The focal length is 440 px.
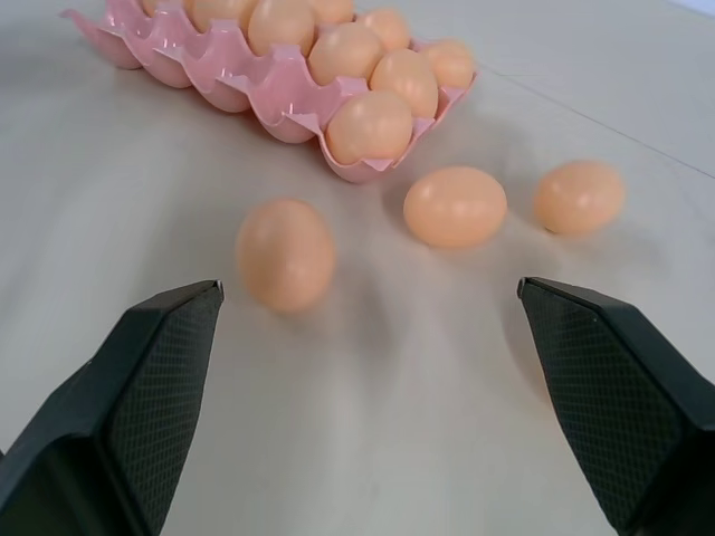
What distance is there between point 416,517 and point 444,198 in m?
0.13

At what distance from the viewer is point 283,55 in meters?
0.23

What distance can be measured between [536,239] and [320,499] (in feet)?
0.50

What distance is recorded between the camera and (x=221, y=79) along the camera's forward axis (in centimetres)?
22.7

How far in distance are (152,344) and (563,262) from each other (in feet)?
0.63

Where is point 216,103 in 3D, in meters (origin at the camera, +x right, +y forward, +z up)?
(-0.074, 0.239, 0.090)

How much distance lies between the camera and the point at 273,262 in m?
0.16

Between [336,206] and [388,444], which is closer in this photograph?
[388,444]

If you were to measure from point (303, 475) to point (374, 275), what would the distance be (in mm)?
85

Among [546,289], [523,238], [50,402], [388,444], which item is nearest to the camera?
[50,402]

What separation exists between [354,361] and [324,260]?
1.59 inches

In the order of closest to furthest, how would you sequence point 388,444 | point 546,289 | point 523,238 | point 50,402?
point 50,402 → point 546,289 → point 388,444 → point 523,238

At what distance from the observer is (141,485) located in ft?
0.20

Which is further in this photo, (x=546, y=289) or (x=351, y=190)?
(x=351, y=190)

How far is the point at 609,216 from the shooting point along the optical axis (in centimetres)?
21.0

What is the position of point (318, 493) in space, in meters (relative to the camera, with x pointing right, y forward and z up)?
(-0.010, 0.137, -0.070)

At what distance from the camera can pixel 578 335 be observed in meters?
0.08

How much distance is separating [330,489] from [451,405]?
5.1cm

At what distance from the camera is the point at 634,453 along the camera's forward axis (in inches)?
2.53

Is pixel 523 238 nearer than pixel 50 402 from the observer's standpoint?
No

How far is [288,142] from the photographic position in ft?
0.77

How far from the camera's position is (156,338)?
6.8cm

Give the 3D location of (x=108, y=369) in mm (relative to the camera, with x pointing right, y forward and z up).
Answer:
(-34, 62, -14)
